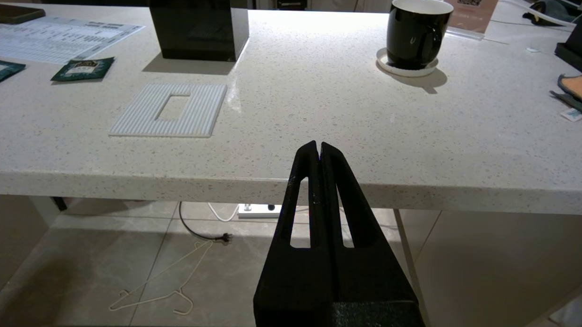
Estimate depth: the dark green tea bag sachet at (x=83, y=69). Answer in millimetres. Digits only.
502
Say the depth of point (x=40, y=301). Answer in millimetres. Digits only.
1084
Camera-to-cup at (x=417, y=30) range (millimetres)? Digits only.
468
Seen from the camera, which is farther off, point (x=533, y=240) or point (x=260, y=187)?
point (x=533, y=240)
